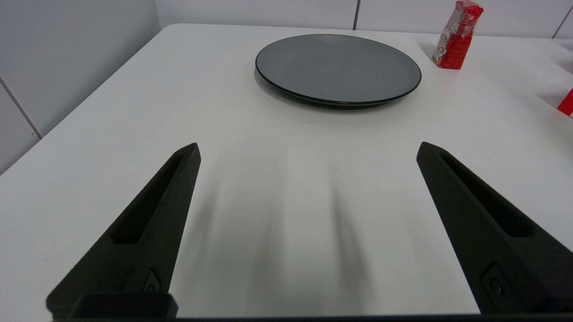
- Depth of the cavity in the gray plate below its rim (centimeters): 1.2 cm
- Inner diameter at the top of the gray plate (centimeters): 20.9 cm
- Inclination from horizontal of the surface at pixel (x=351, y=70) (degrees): 2°
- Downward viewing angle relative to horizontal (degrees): 41°
